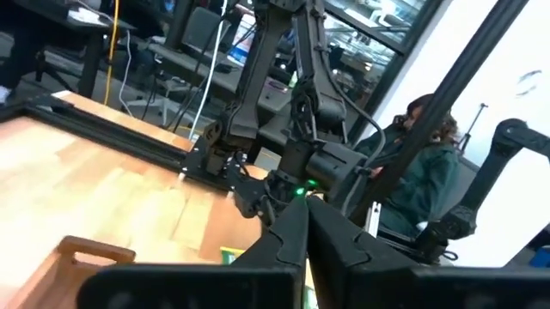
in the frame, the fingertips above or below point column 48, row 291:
above
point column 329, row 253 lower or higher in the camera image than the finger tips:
lower
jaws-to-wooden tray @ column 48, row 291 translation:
23.4 centimeters to the left, 15.9 centimeters down, 11.0 centimeters forward
